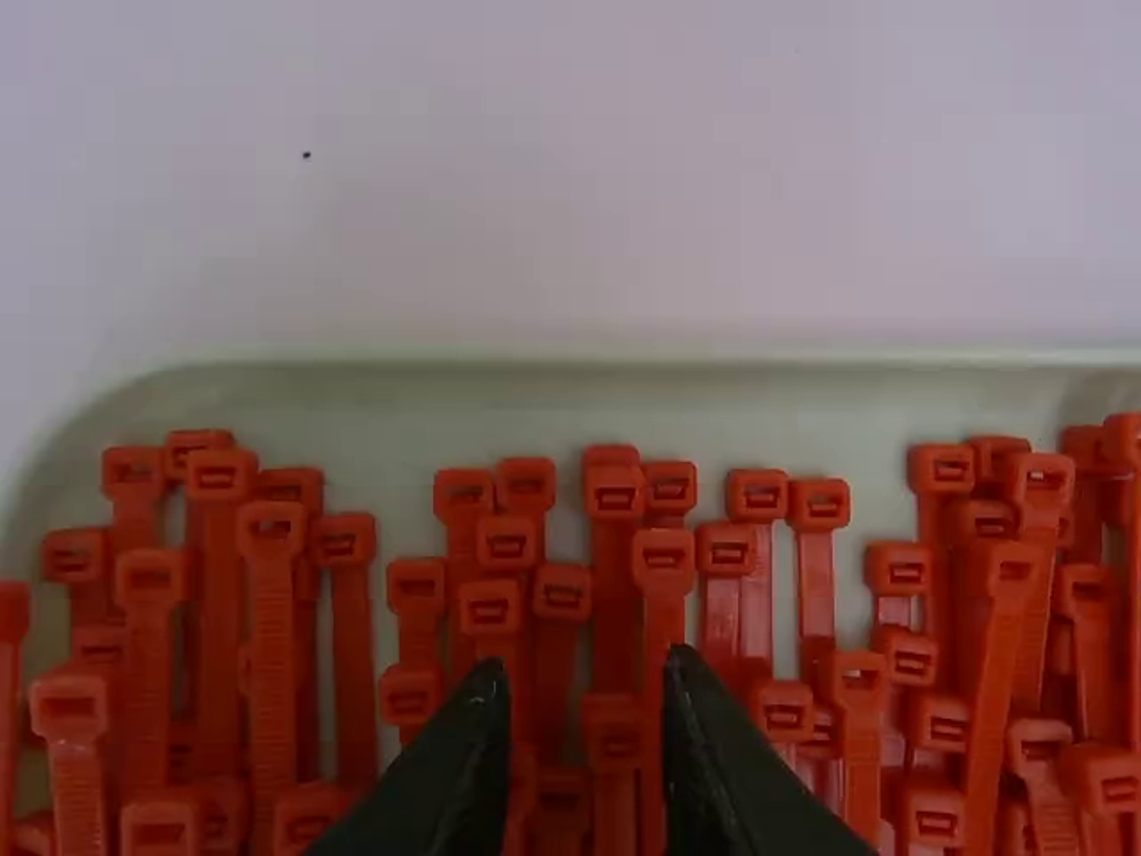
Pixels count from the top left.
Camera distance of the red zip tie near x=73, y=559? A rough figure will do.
~106 mm

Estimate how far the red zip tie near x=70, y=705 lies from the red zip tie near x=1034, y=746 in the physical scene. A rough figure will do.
~138 mm

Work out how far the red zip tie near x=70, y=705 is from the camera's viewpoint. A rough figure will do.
~91 mm

